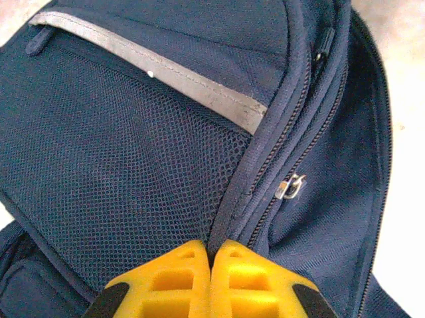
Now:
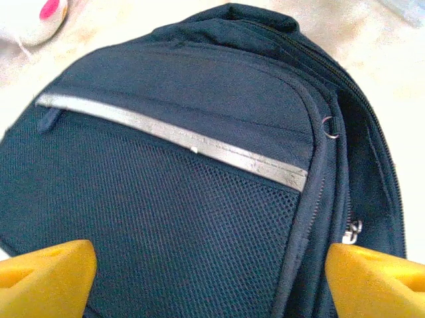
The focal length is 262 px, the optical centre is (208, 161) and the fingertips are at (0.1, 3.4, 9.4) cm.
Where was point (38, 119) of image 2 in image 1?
[28, 41]
